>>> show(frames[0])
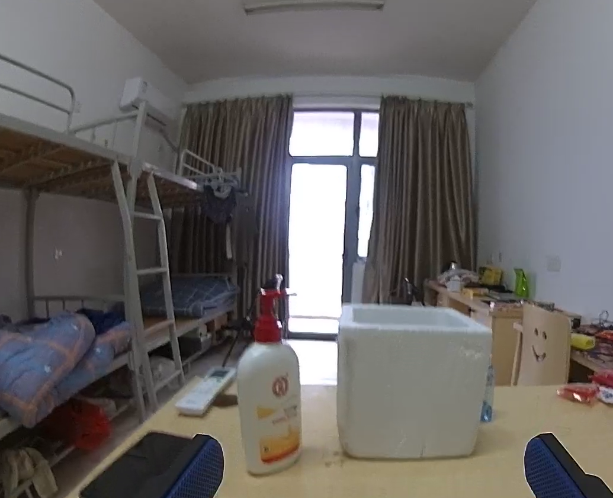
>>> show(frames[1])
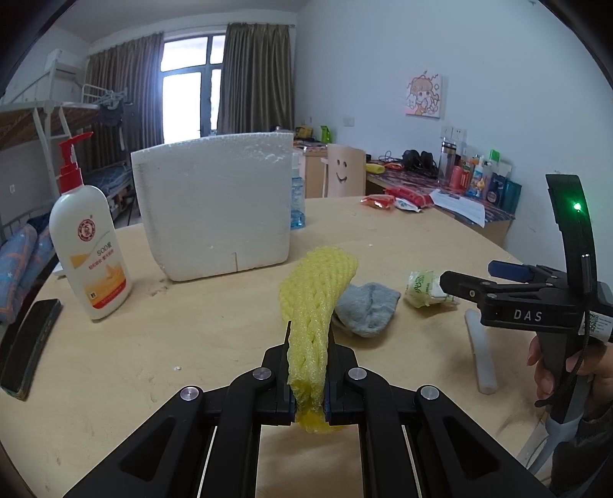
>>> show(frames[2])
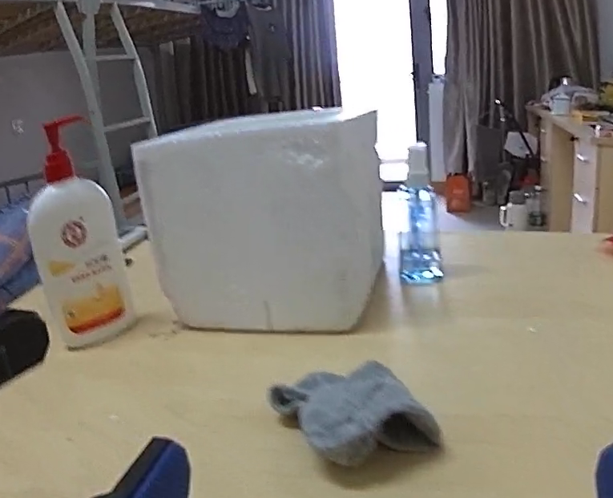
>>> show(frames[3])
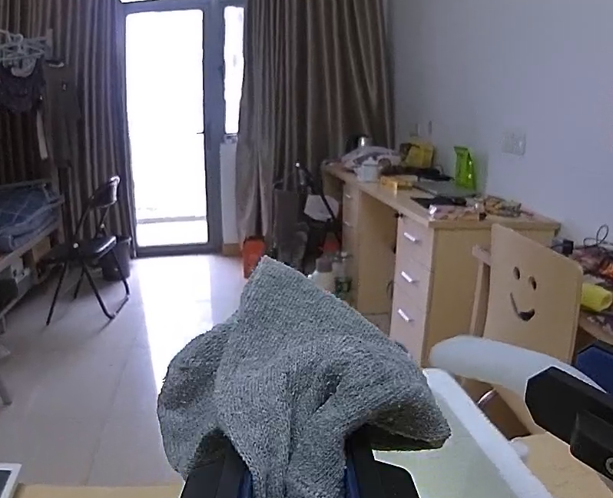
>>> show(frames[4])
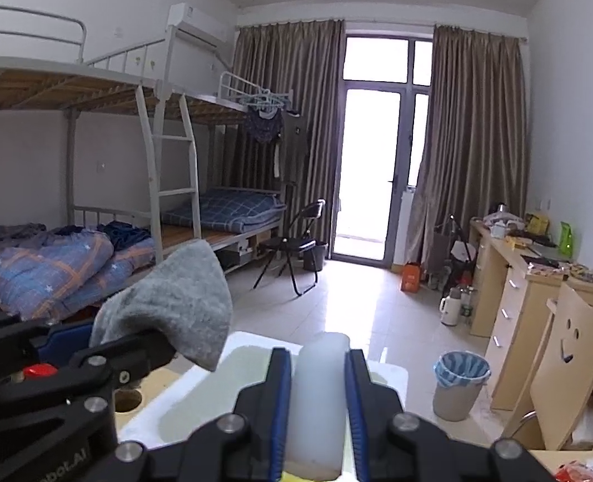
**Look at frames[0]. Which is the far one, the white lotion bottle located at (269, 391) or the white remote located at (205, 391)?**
the white remote

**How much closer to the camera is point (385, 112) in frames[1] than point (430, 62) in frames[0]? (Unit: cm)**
207 centimeters

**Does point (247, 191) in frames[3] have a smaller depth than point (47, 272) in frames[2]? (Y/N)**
N

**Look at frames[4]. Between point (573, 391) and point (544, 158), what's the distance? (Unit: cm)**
254 centimeters

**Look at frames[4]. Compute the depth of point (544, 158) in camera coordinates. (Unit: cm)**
233 centimeters

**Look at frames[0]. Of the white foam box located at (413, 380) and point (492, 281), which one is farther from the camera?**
point (492, 281)

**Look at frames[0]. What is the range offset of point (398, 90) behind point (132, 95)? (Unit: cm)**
89 centimeters

